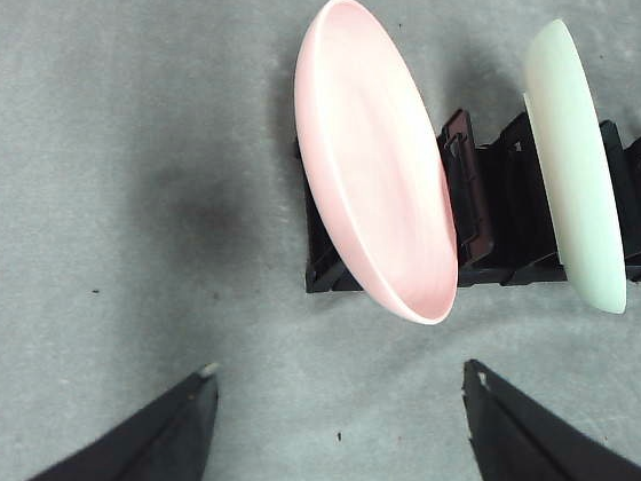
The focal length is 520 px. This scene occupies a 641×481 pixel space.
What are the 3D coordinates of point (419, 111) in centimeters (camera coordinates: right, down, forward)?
(7.2, -9.3, 37.7)

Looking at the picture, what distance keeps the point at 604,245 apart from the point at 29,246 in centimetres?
34.4

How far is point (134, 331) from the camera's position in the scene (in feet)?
1.099

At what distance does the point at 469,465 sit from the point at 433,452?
0.029m

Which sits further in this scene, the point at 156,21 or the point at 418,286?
the point at 156,21

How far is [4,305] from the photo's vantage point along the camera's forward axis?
322 millimetres

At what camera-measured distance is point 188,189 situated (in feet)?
1.235

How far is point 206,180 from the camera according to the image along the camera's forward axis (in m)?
0.382

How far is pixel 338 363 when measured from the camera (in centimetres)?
36.1

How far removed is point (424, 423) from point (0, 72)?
0.381m

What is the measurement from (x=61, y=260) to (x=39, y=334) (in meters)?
0.048

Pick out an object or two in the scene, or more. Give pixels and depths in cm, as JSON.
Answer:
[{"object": "pink plate", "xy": [373, 163], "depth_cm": 33.2}]

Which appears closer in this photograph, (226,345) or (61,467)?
(61,467)

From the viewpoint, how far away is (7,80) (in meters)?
0.370

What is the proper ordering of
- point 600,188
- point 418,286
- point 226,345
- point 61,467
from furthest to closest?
point 226,345 → point 418,286 → point 600,188 → point 61,467

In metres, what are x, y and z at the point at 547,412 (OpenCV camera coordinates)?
(0.041, 0.031, 0.093)

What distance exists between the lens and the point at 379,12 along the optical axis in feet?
1.581

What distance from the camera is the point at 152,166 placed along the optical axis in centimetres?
37.5
